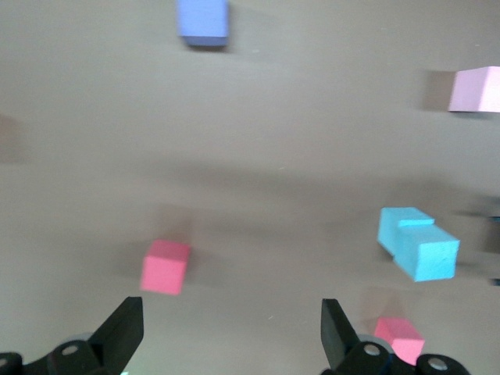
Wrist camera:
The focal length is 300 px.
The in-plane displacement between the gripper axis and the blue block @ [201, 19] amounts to 52mm left and 254mm up.
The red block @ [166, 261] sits 324mm from the gripper's fingertips.
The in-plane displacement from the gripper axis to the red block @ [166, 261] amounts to 122mm left and 71mm down.
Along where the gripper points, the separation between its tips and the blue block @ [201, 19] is 228mm.
